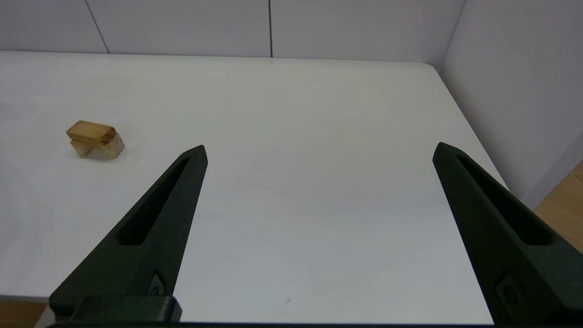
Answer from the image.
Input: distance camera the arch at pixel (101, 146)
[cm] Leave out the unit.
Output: 41.7
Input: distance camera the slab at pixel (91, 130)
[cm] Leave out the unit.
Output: 42.2
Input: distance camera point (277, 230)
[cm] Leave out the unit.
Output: 34.3
